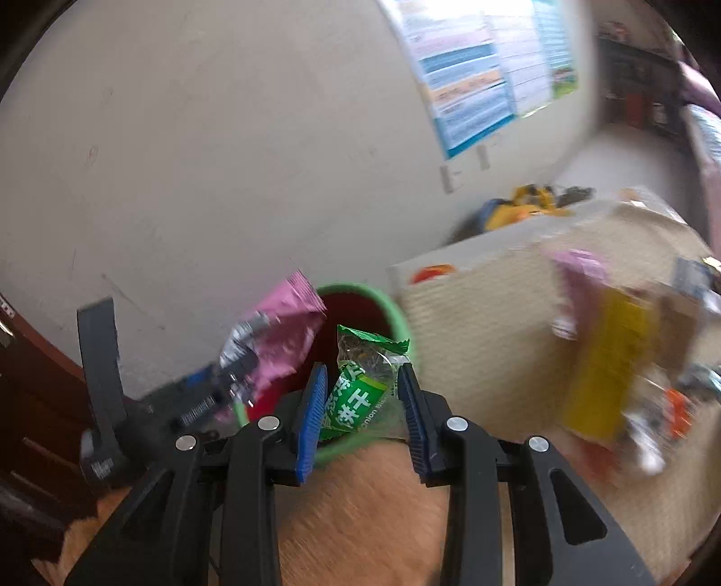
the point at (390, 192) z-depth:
24.0 inches.
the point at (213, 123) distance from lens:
13.6 inches.
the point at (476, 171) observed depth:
28.0 inches.
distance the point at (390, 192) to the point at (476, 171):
12.9 inches.
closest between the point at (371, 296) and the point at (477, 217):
The point at (371, 296).
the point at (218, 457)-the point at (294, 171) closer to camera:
The point at (218, 457).
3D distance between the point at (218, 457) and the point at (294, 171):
20.2 inches.
